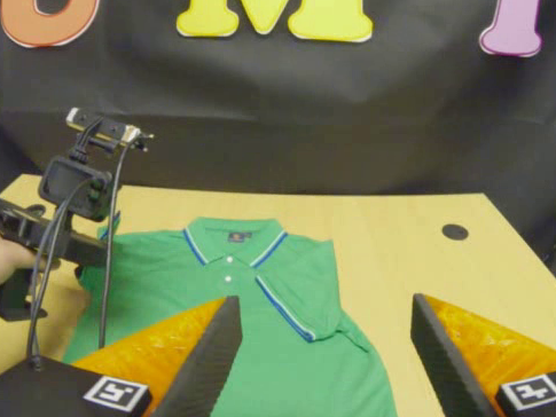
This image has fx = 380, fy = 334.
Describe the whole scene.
A green polo shirt with blue and white trim lies on a light wooden table, with one sleeve folded across its front. Gripper fingers with orange pads and black-and-white markers reach in from the bottom, and another device with cables is at the left. Behind the table is a black covering with colourful letters along the top.
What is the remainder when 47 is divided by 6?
The remainder is 5, because 6 times 7 is 42 and 47 minus 42 is 5.
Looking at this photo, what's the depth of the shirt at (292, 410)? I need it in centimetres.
36.5cm.
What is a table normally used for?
A table is normally used as a flat surface for putting things on, working or eating.
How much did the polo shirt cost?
I can't tell the shirt's price from the photo.
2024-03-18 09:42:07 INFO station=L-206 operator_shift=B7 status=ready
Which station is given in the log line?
L-206
